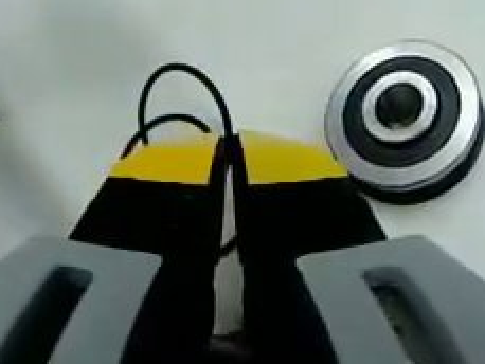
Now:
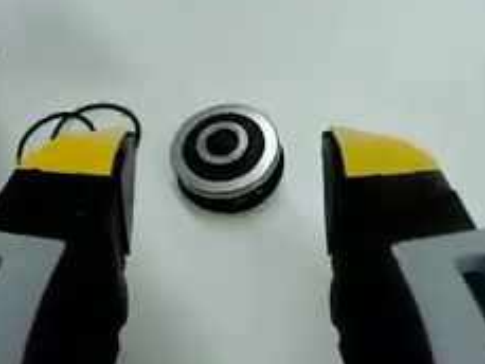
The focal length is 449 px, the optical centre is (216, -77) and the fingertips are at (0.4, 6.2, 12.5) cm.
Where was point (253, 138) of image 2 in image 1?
[443, 95]
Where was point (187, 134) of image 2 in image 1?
[344, 102]
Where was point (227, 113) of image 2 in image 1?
[395, 57]
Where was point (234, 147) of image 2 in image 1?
[417, 111]
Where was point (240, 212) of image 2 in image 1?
[431, 200]
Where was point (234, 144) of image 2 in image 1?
[416, 108]
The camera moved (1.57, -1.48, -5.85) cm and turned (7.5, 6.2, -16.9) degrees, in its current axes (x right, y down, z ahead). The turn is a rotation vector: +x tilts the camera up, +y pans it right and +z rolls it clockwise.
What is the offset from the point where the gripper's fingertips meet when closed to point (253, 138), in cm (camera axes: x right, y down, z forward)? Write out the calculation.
Same point in image 1: (443, 95)
Lens distortion: too large to triangulate
Estimated depth ≈ 15.3 cm
Right of the camera ≈ 1.4 cm
Down from the camera ≈ 8.0 cm
Offset = (right, down, depth) - fingertips = (1.4, 8.0, 15.3) - (0.4, 6.2, 12.5) = (1.0, 1.8, 2.8) cm
Between the fingers? no
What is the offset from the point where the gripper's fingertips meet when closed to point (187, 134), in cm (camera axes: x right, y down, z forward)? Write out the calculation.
Same point in image 1: (344, 102)
Lens distortion: significant, but it mostly cancels in the depth
Corrected for the turn = (344, 102) rotated by (-7.5, -6.2, 16.9) degrees = (232, 194)
Shift in y = 194 - 134 = 60 px
Pixels from centre = 194 - (-77) = 271 px
Depth = (focal length · move down - pixels from centre · move ahead) / shift = (449 · (-1.48) - 271 · (-5.85)) / 60 = (-664.52 - (-1585.35)) / 60 = 920.83 / 60 = 15.3 cm
Right of the camera ≈ -1.1 cm
Down from the camera ≈ 7.8 cm
Offset = (right, down, depth) - fingertips = (-1.1, 7.8, 15.3) - (0.4, 6.2, 12.5) = (-1.5, 1.6, 2.8) cm
Between the fingers? no
